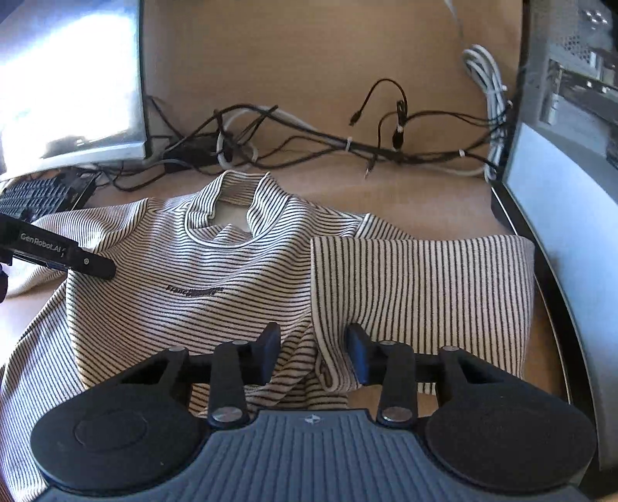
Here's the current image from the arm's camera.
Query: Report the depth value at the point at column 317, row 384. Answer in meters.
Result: 0.138 m
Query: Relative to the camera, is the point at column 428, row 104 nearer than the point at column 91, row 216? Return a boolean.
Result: false
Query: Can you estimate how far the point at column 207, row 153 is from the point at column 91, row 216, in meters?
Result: 0.192 m
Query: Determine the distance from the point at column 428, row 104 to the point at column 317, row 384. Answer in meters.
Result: 0.351 m
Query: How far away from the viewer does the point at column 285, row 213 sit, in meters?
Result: 0.238 m
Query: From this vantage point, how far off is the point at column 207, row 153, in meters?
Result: 0.378 m
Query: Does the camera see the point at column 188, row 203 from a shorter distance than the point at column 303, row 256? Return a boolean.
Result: false
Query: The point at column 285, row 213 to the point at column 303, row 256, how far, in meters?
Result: 0.049 m
